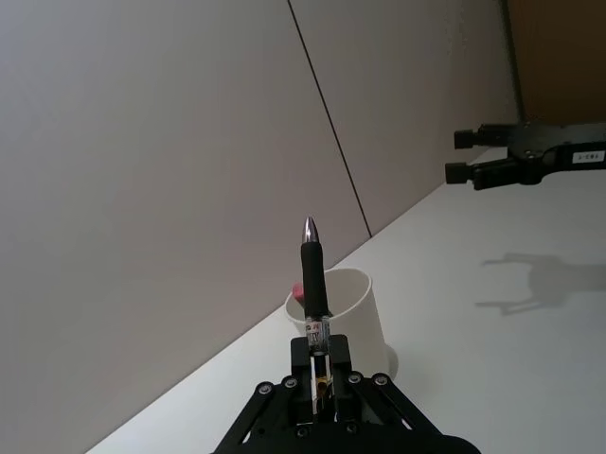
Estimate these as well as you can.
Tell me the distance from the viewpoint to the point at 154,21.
Somewhere near 45.9 centimeters.
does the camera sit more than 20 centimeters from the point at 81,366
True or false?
True.
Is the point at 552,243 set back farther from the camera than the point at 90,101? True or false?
True.
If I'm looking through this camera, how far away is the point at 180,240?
50.5 centimeters from the camera.
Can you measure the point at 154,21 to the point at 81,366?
Just about 43.4 centimeters.
